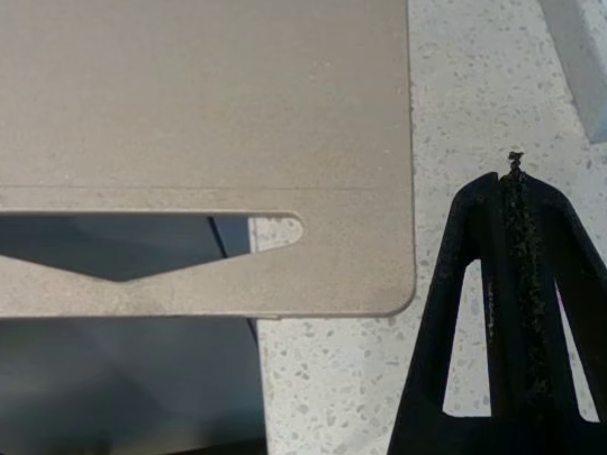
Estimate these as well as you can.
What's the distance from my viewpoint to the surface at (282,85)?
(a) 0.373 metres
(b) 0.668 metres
(a)
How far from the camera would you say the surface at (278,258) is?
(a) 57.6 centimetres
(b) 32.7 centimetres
(b)
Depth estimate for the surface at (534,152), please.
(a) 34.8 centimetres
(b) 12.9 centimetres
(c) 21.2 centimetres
(a)
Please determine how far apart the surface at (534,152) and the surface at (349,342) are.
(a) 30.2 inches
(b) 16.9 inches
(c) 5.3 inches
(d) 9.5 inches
(c)
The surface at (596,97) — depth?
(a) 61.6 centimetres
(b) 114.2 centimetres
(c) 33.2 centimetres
(c)
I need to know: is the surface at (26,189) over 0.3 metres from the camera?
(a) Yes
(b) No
(a)
